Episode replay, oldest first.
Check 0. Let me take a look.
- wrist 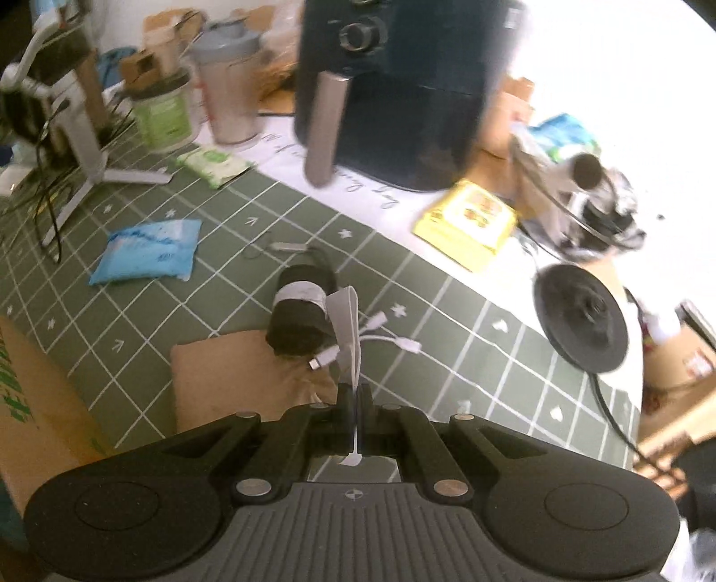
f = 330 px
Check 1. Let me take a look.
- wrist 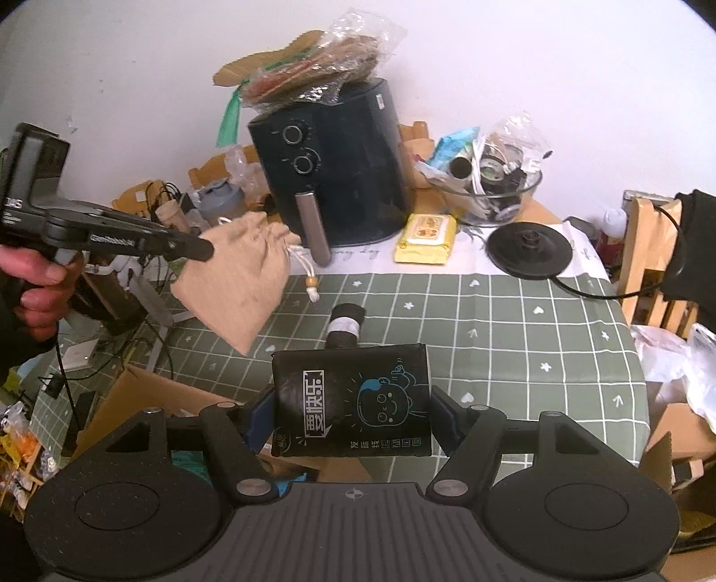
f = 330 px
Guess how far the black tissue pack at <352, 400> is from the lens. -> 12.5 centimeters
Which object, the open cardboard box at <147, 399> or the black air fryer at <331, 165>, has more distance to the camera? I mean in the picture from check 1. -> the black air fryer
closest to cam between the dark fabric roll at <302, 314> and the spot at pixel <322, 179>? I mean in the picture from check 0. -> the dark fabric roll at <302, 314>
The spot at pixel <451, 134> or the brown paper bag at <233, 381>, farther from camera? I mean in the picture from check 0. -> the spot at pixel <451, 134>
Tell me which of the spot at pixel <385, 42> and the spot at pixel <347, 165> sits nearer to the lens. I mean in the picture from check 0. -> the spot at pixel <385, 42>
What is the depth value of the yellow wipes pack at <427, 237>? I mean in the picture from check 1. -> 53.6 centimeters
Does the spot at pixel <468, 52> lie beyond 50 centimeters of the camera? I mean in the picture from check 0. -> no
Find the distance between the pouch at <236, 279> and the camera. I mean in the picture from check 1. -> 27.0 centimeters
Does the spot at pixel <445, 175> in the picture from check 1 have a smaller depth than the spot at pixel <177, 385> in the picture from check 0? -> no
